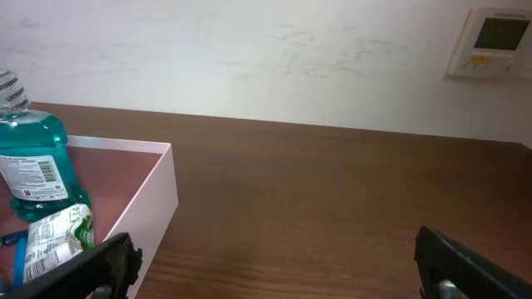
Measured from the fingertips, the bottle at (36, 164) is 29 cm away.
The lateral move that lines the hand up with the box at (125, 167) is 17 cm left.
The depth of the box is 33 cm.
